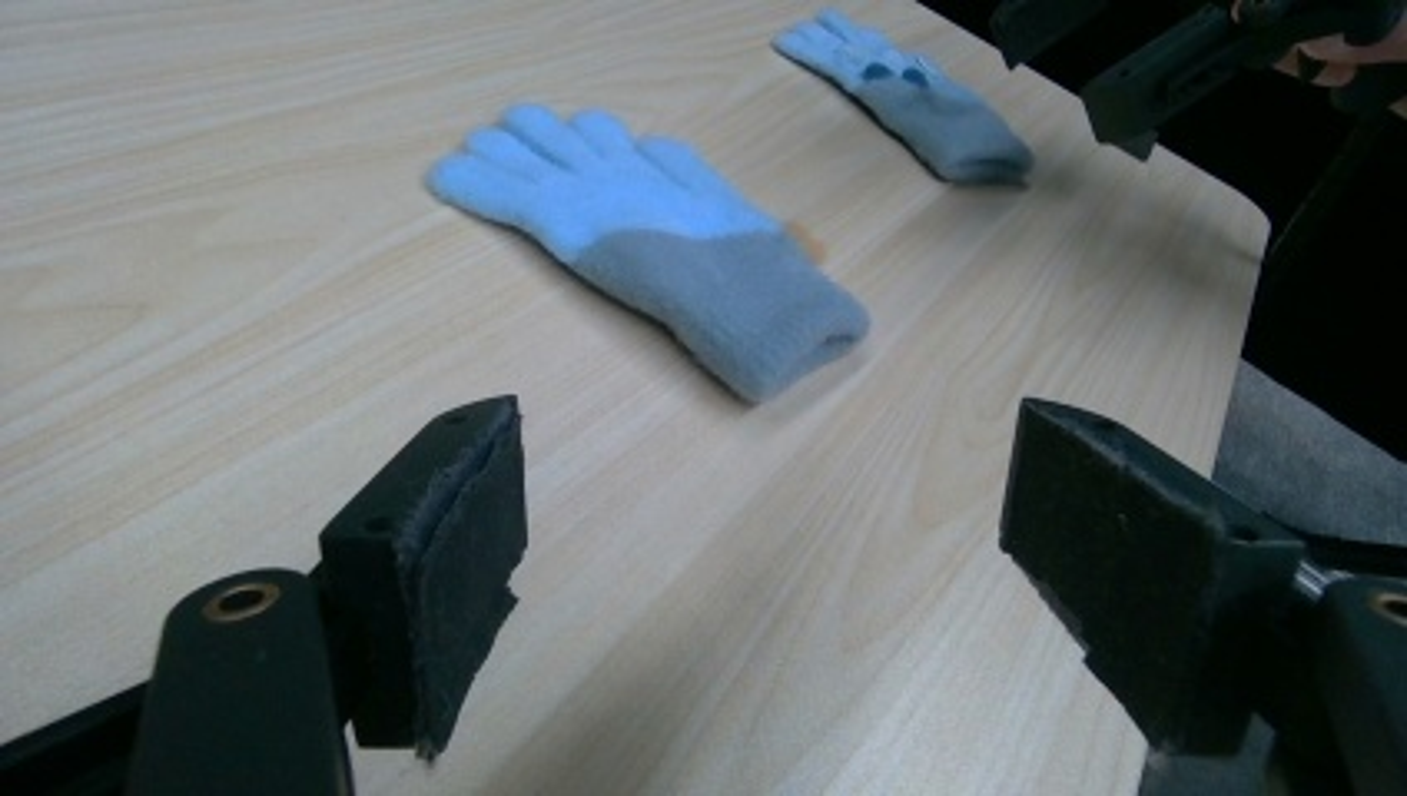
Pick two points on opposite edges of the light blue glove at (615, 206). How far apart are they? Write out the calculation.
True size: about 13.2 cm
Opposite edges: (495, 127), (839, 353)
Size in the image = sqrt((839 - 495)^2 + (353 - 127)^2) = 412 px
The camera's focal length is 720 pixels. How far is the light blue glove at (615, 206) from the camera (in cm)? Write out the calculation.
Distance = focal length * true size / size in the image = 720 * 13.2 / 412 = 23.1 cm
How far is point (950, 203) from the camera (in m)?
0.299
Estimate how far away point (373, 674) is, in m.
0.068
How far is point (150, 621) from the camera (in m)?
0.125
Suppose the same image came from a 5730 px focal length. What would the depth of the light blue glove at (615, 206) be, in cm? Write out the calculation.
Distance = focal length * true size / size in the image = 5730 * 13.2 / 412 = 183.6 cm
